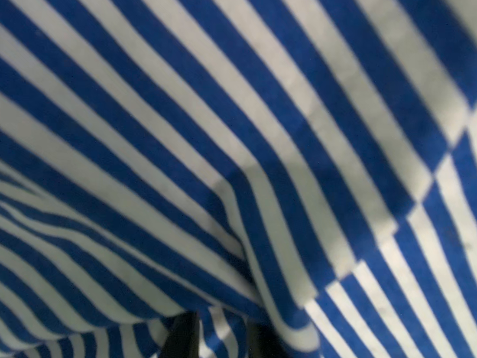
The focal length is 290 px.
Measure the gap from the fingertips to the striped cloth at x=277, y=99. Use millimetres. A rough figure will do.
66 mm
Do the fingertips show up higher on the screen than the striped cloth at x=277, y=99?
no
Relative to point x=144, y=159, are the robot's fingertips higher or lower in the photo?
lower
